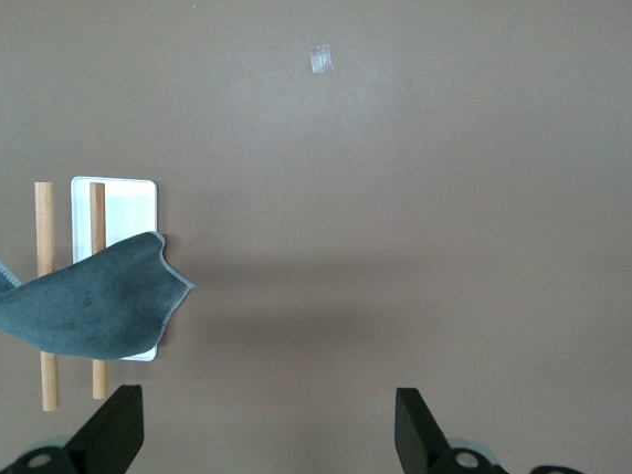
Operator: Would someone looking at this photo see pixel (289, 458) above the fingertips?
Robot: No.
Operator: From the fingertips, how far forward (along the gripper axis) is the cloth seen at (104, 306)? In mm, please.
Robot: Moving straight along its axis, the tool tip reaches the level of the cloth seen at (104, 306) after 281 millimeters.
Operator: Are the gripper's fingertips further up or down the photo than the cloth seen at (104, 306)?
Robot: In the photo, the gripper's fingertips appear further down.
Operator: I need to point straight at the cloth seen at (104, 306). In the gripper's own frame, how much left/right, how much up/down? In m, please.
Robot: In the gripper's frame, pointing the fingers straight at the cloth seen at (104, 306) calls for a shift of 0.194 meters to the left and 0.039 meters down.
